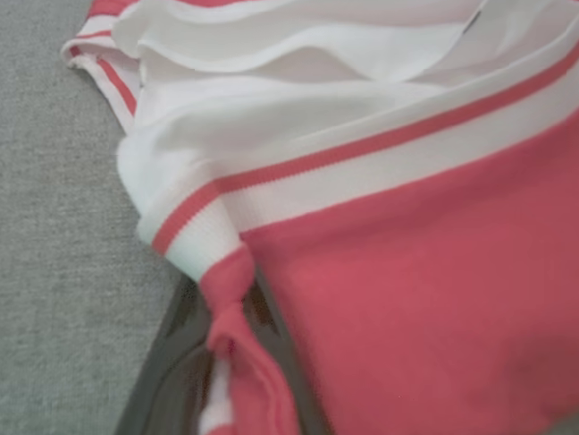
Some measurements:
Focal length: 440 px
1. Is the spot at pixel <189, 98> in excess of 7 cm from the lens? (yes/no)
yes
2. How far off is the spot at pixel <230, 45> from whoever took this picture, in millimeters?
121 mm
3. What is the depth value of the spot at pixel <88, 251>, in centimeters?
9.5 cm
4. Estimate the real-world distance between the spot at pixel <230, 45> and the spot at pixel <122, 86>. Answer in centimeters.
3.6 cm
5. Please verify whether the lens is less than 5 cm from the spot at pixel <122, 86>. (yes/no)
no
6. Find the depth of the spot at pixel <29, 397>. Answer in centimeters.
7.4 cm
